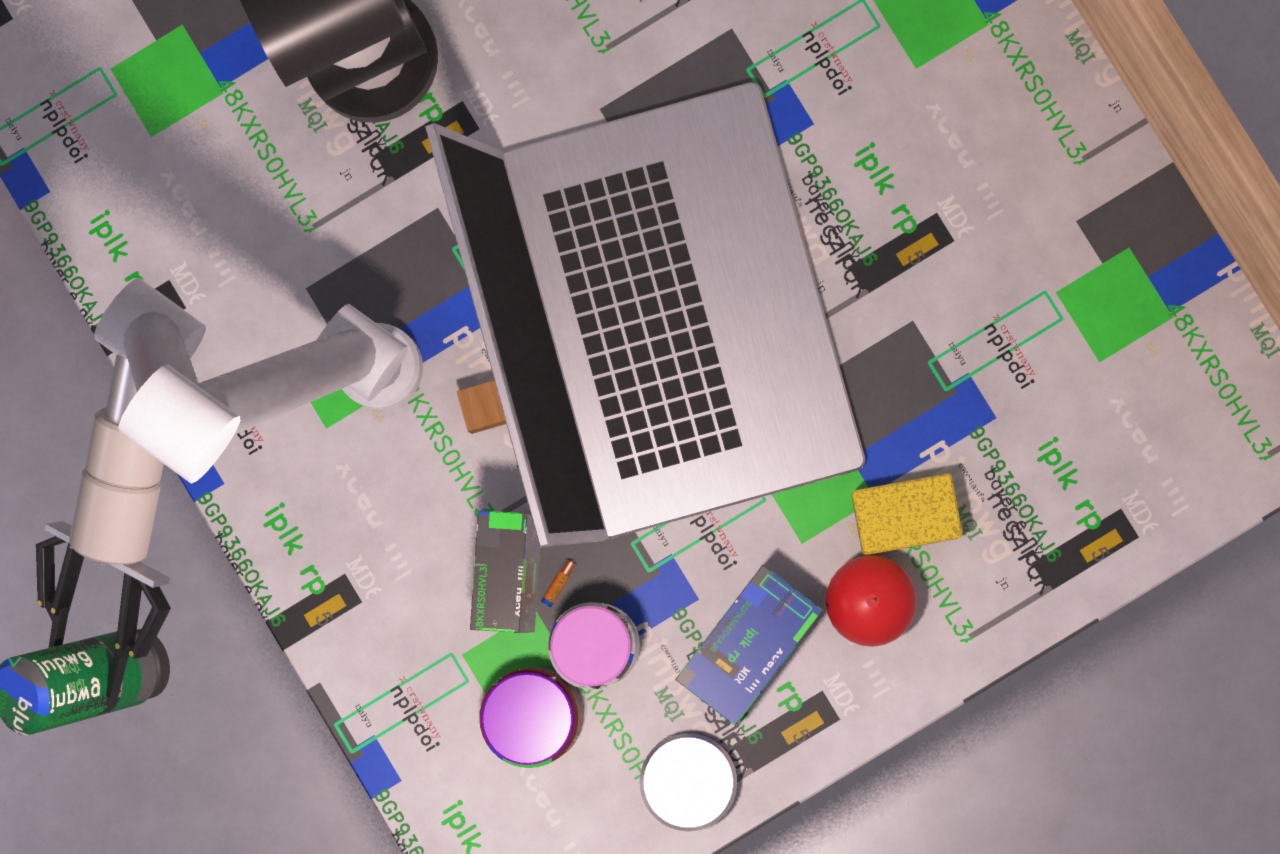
1. Distance of the jar at pixel (531,717) from the lens? Answer in metres. Return JSON.
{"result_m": 2.55}
2. Report the depth value at the box at pixel (748,645). Answer in metres. Return JSON.
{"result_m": 2.58}
3. Estimate the distance that separates the battery at pixel (558,583) and the jar at pixel (531,717). Answer in metres. Return JSON.
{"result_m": 0.15}
4. Which is nearer to the camera, would you say: point (552,250) or point (174,609)? Return JSON.
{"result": "point (552,250)"}
5. Can you measure point (552,250) to the box at pixel (748,645)? Answer in metres. Return JSON.
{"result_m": 0.39}
